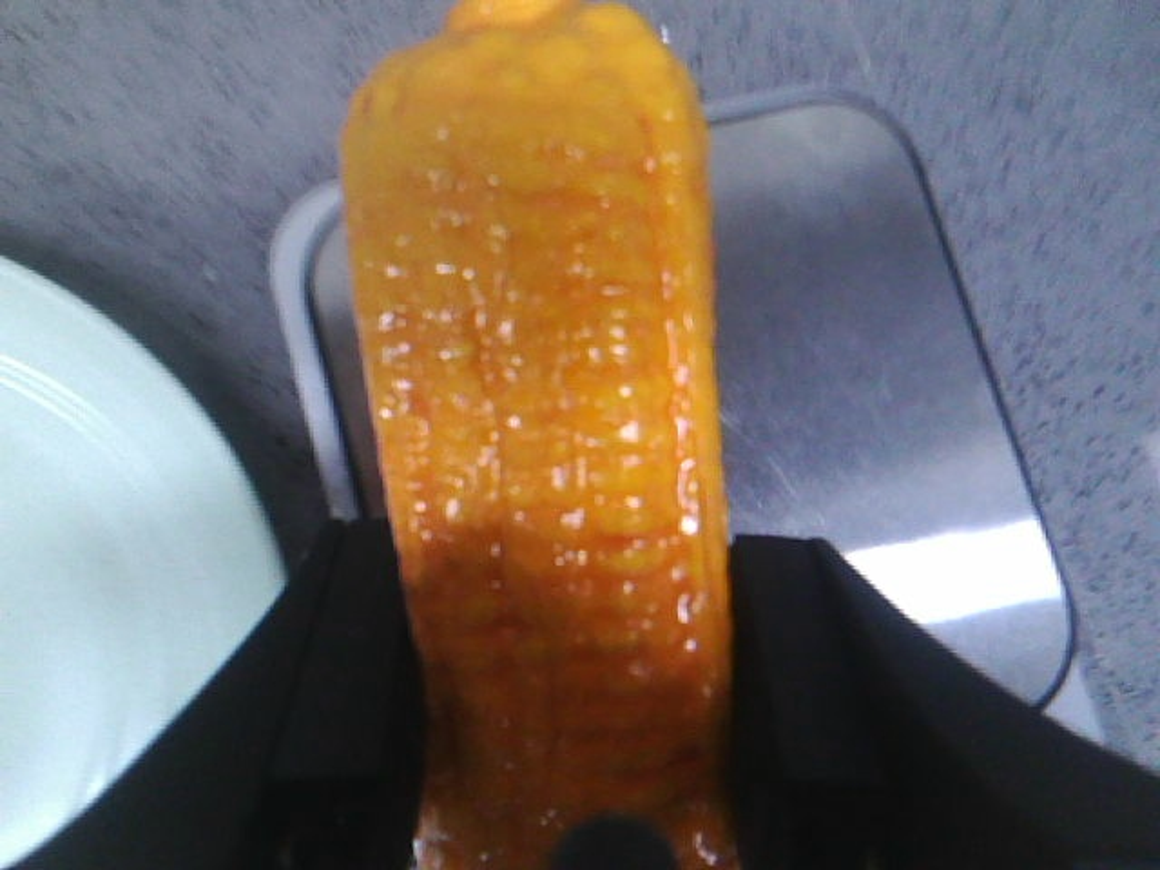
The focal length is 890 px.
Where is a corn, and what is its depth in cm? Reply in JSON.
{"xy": [526, 185], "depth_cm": 8.8}
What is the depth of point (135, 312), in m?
0.194
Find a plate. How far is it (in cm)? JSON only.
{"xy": [142, 566], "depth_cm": 18.1}
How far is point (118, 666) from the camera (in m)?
0.179
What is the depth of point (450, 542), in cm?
9.2
